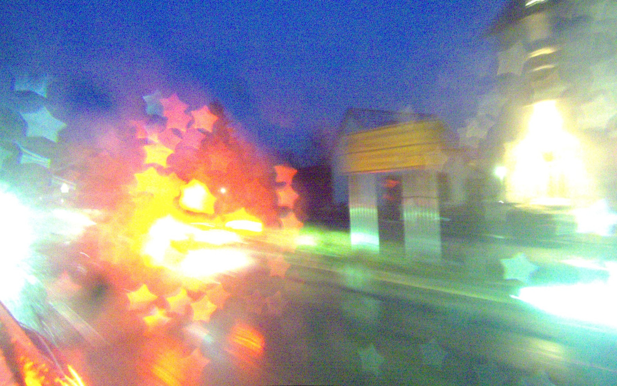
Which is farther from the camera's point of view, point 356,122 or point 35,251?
point 35,251

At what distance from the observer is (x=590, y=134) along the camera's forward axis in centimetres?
1222

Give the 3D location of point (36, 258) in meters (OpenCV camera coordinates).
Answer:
(-6.71, 1.63, 8.04)

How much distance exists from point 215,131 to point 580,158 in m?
60.1

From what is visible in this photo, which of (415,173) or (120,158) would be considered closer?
(415,173)

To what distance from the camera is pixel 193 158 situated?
210 ft

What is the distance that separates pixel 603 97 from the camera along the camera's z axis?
1183cm

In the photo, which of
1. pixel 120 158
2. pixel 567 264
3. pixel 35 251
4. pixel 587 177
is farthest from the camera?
pixel 120 158

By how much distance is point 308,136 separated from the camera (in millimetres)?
48127

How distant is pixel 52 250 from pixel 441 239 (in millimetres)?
10652

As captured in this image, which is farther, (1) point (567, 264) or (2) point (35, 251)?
(2) point (35, 251)

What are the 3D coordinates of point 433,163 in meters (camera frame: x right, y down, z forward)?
(2.42, -0.51, 6.00)

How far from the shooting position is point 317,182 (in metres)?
30.3

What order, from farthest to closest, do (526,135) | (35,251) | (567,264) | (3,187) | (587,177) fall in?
1. (3,187)
2. (526,135)
3. (587,177)
4. (35,251)
5. (567,264)

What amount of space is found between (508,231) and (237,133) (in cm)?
6006

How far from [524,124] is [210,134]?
5765cm

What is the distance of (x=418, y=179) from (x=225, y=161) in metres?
64.1

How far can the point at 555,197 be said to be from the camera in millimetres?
13449

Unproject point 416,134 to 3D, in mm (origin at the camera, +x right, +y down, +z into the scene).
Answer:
(2170, -1060, 6143)

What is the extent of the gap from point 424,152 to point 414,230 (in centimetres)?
146

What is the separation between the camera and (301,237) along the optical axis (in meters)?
7.84

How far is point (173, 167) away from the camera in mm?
78795

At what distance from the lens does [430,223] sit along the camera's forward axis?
599cm
